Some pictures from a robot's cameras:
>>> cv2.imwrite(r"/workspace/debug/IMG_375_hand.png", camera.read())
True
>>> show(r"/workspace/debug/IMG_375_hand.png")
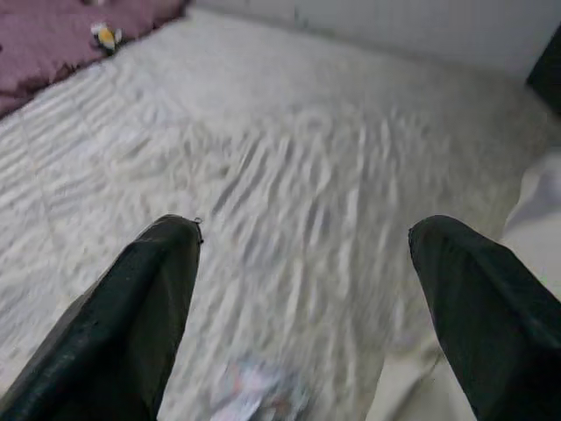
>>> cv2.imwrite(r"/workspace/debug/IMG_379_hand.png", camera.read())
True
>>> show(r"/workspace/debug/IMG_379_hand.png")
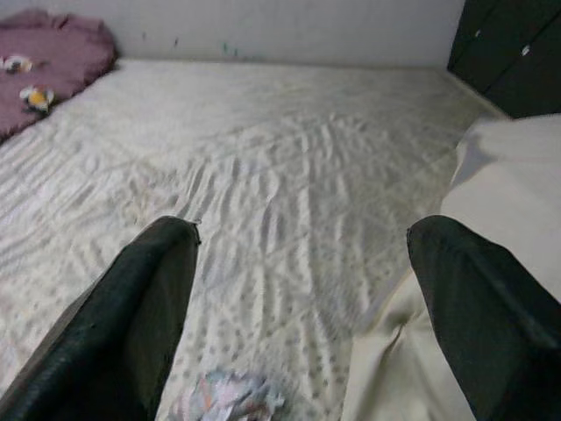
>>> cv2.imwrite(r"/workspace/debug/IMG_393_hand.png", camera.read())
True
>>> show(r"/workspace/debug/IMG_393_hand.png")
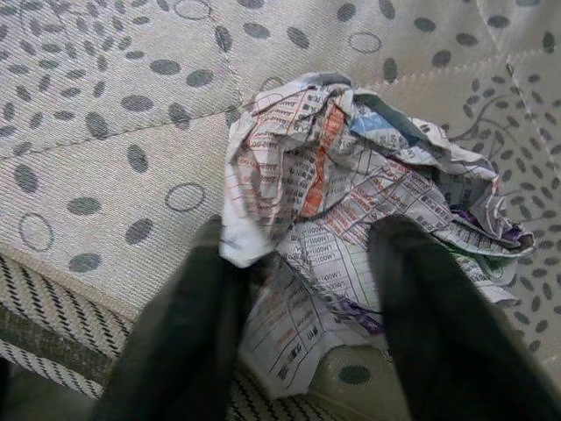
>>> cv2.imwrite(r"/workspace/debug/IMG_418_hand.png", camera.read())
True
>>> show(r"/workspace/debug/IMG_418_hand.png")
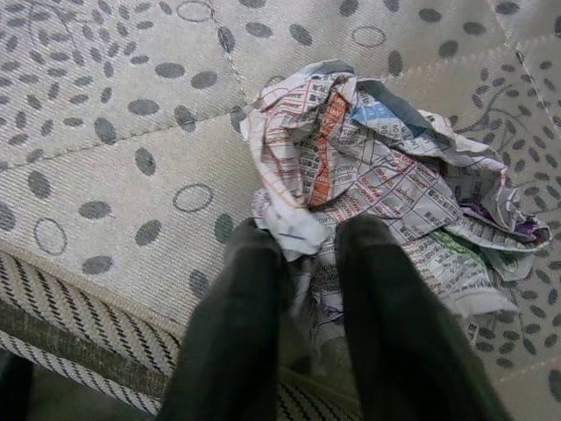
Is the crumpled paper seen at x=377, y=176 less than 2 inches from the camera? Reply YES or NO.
NO
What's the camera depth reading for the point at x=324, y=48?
4.8 inches
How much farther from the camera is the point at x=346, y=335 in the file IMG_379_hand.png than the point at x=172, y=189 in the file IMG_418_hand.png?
11.6 inches
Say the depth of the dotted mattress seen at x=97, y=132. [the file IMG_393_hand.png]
4.0 inches
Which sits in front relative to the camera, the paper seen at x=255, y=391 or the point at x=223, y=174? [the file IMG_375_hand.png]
the paper seen at x=255, y=391
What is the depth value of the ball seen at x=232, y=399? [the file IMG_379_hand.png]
12.5 inches
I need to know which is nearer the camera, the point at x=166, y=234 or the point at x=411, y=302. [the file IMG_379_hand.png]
the point at x=166, y=234
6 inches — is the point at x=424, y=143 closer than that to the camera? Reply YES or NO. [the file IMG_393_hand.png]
YES
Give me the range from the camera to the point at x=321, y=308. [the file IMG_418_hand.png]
3.9 inches
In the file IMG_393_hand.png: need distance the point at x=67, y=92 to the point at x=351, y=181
3.4 inches
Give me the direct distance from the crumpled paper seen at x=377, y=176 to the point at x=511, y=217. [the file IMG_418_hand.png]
1.6 inches
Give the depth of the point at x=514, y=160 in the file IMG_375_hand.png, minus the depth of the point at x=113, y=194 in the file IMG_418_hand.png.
26.9 inches
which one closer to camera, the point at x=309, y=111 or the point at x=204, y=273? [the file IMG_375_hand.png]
the point at x=204, y=273
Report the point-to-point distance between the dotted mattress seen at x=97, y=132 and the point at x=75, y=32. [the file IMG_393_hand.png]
1.3 inches
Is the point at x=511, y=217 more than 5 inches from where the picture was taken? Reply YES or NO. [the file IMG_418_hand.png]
NO
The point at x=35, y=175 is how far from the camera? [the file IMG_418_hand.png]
4.0 inches
